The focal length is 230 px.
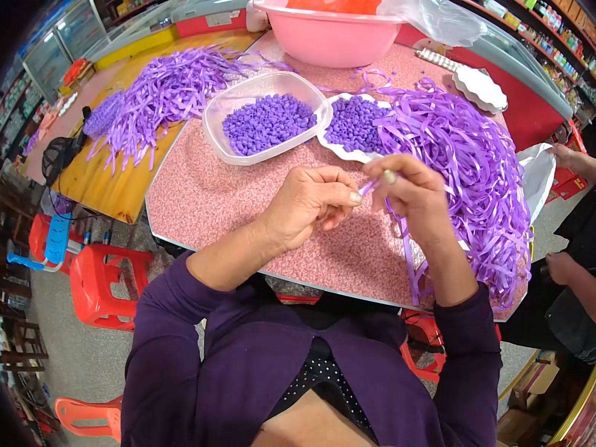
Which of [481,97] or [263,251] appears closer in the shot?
[263,251]

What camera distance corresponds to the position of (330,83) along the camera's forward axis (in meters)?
0.469

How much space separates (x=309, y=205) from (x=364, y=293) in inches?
6.92

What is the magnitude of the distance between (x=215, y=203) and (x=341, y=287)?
25.2cm

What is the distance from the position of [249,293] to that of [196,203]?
0.238 metres

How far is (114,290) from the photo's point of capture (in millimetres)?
980

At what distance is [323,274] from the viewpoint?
33.9cm

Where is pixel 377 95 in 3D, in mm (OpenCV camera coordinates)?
(178, -301, 451)

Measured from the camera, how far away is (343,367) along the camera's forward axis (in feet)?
0.704

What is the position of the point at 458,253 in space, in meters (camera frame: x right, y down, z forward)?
(0.205, 0.037, 0.239)

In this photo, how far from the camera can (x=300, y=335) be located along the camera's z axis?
0.838 feet

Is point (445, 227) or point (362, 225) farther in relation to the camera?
point (362, 225)

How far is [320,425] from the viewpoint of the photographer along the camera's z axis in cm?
15.2

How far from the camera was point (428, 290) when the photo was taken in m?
0.315

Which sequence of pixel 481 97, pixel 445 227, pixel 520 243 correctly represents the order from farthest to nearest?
pixel 481 97, pixel 520 243, pixel 445 227

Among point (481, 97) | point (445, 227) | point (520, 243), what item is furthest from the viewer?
point (481, 97)

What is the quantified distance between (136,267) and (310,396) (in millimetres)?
1080

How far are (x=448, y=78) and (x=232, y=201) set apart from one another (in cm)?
70.5

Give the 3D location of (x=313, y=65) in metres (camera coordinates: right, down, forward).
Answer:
(0.031, -0.413, 0.496)

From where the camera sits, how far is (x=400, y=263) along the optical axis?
334 mm

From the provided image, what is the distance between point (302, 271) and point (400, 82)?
524mm

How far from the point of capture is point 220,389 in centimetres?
17.1
